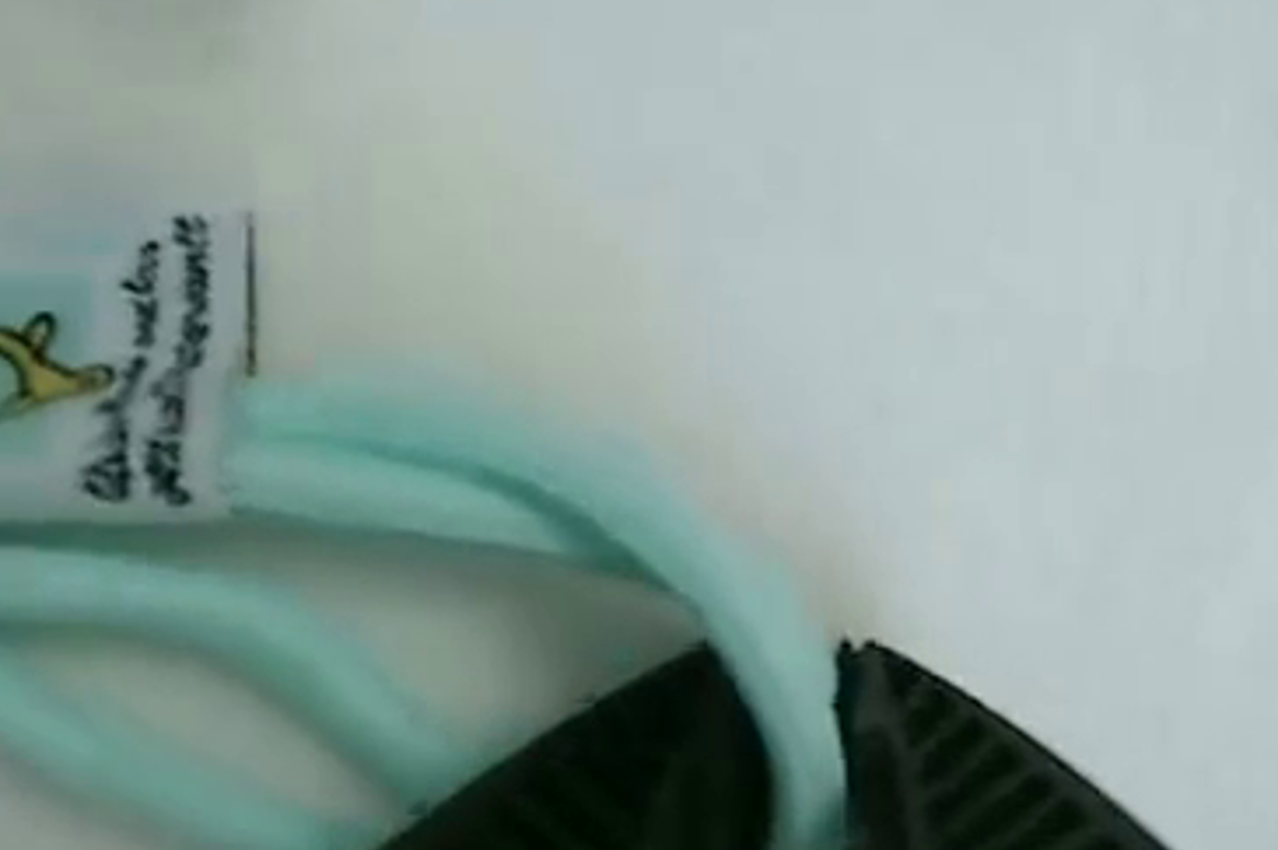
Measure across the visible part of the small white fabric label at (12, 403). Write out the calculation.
Actual span ~ 2.8 cm
Edges: (12, 204), (12, 519)
Apparent span = 519 - 204 = 315 px
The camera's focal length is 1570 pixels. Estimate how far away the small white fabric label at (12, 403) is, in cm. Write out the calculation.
Depth = focal length * actual span / apparent span = 1570 * 2.8 / 315 = 14.0 cm
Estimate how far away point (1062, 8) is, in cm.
16.0
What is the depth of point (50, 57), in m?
0.141
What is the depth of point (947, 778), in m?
0.115
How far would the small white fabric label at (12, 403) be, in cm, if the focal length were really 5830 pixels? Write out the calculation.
Depth = focal length * actual span / apparent span = 5830 * 2.8 / 315 = 51.8 cm
